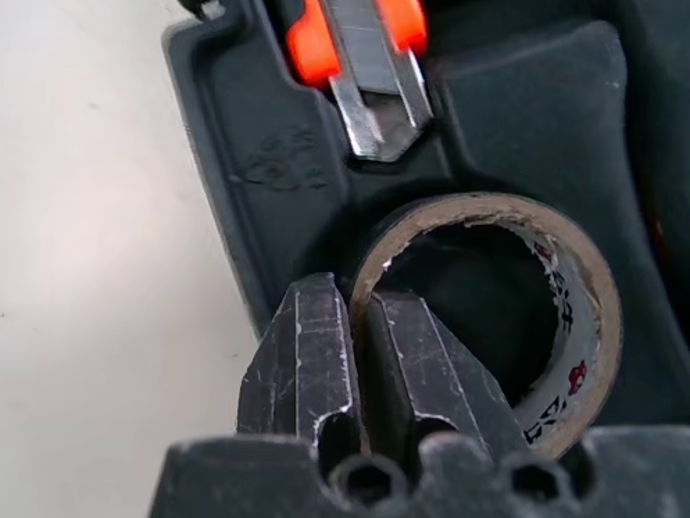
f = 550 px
Input: How far away from the viewer does the black tape roll at pixel 525,315 sit (centimetres)? Return JSON.
Output: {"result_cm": 11.2}
Input: How far back from the lens is the spot at pixel 295,88 (centimetres)? Return JSON.
Output: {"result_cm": 11.3}
Input: Which object lies further away from the lens, the spot at pixel 143,340 or the spot at pixel 649,292? Return JSON.
Output: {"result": "spot at pixel 143,340"}
